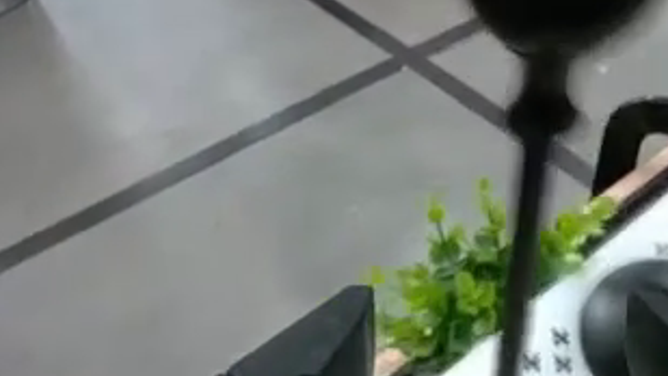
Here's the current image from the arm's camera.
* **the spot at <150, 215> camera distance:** 1.82 m
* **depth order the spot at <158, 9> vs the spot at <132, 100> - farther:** The spot at <158, 9>
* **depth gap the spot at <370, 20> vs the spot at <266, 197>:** 0.58 m
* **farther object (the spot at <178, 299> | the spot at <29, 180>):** The spot at <29, 180>
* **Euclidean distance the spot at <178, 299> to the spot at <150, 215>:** 0.30 m
